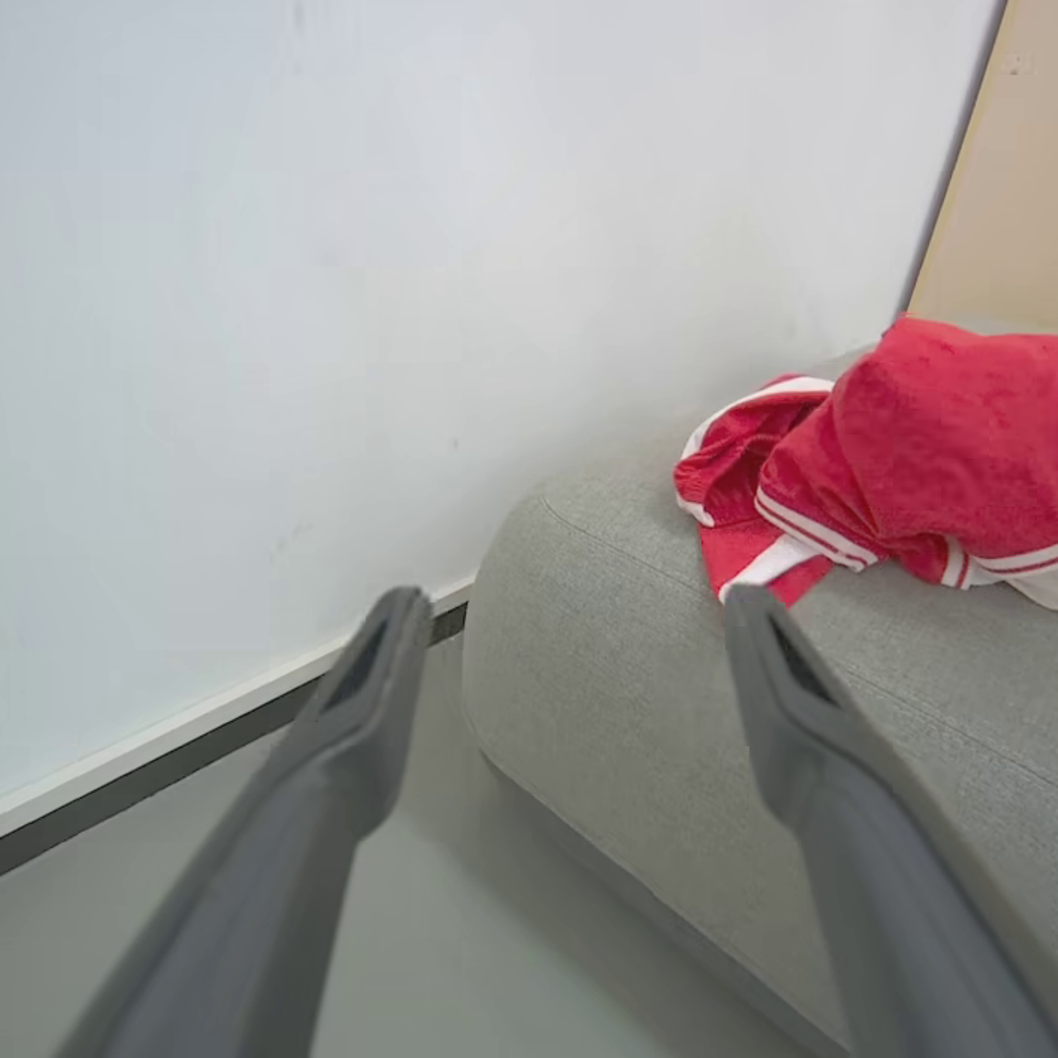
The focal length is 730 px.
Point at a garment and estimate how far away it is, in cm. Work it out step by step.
Pixel: (920, 463)
Endpoints: (904, 565), (917, 318)
Size in the image = √((917 - 904)² + (565 - 318)²) = 247 px
Real size ≈ 13.9 cm
Distance = focal length × real size / size in the image = 730 × 13.9 / 247 = 41.1 cm
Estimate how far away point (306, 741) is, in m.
0.081
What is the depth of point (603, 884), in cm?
63.1
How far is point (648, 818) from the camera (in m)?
0.483
